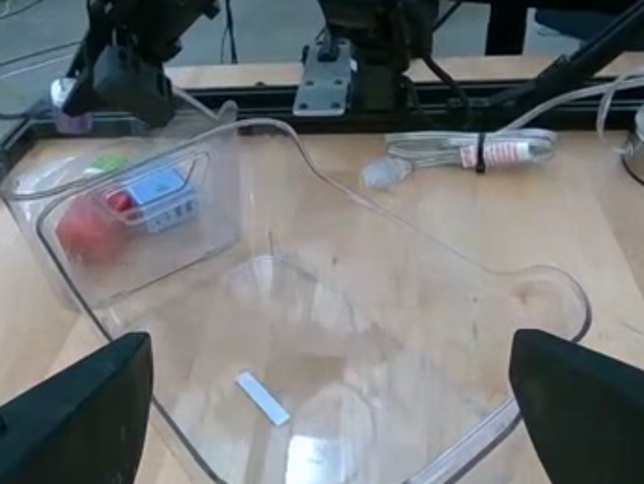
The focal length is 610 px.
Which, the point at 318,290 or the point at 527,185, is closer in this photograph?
the point at 318,290

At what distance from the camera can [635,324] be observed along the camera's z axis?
1.265ft

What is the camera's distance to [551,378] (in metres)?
0.096

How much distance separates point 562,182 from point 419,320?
201mm

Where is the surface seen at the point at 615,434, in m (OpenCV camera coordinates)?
(0.038, 0.025, 0.082)

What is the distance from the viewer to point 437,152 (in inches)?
21.05

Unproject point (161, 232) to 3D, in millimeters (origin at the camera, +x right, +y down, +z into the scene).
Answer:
(-124, -7, 458)

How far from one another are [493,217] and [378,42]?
19.4cm

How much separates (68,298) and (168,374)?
0.113 meters

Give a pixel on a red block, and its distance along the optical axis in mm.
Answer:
(98, 227), 420 mm

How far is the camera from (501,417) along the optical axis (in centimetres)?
33.8

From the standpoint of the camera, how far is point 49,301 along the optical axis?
427mm

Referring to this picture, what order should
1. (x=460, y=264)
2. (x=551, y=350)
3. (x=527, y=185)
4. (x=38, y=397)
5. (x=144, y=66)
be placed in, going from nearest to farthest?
(x=38, y=397), (x=551, y=350), (x=144, y=66), (x=460, y=264), (x=527, y=185)

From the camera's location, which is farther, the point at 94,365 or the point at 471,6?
the point at 471,6

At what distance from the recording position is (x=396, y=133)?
1.922ft

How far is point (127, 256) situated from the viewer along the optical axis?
46.0 centimetres

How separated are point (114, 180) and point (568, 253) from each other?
1.039 ft

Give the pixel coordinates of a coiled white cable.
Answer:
(465, 150)

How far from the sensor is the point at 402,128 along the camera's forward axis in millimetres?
583
